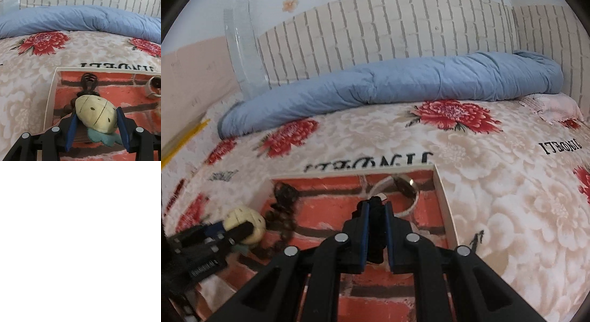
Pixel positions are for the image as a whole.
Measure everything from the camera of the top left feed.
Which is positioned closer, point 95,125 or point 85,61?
point 95,125

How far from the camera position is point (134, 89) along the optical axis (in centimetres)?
24.4

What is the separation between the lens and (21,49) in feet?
1.30

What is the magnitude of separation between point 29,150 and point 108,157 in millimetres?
134

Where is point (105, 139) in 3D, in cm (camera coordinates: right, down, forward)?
(2.4, 6.0, 9.1)

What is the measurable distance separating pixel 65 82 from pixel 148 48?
0.48 meters

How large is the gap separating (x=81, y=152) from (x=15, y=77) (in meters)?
0.26

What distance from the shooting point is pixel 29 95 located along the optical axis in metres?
0.22

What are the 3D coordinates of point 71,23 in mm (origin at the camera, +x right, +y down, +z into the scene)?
(-59, -319, 519)

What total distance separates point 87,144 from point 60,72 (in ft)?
0.56

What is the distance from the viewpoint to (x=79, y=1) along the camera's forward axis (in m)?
0.75

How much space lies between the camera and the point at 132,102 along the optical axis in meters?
0.21

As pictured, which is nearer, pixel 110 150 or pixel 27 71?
pixel 110 150

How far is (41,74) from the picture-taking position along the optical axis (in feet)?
0.91

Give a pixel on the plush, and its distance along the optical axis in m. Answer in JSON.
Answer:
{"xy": [95, 111], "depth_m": 0.104}

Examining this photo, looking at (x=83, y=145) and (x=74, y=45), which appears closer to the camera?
(x=83, y=145)

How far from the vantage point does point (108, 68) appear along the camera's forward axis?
9.99 inches

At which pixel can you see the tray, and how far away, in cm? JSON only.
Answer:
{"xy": [51, 98], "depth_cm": 19.5}

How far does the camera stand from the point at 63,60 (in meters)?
0.33
